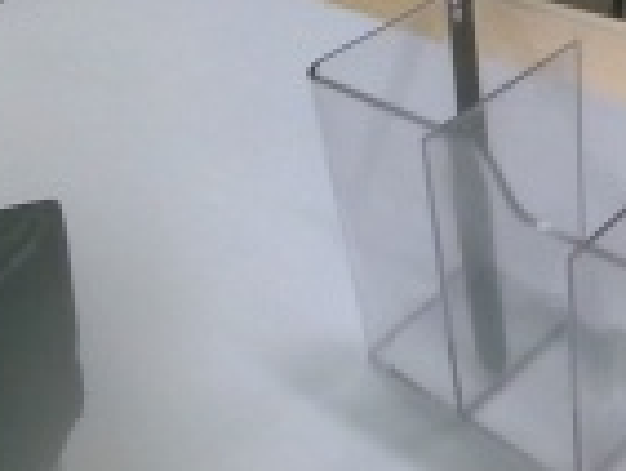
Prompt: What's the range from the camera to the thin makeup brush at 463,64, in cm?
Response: 26.4 centimeters

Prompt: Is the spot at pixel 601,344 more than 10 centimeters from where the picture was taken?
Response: yes

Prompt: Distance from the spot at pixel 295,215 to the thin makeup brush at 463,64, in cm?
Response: 12.3 centimeters

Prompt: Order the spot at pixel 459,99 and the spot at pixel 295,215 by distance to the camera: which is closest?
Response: the spot at pixel 459,99

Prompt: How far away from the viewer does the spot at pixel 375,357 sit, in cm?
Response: 30.0 centimeters

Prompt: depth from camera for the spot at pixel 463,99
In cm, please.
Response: 26.9 centimeters

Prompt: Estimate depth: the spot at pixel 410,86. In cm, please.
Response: 27.1 centimeters

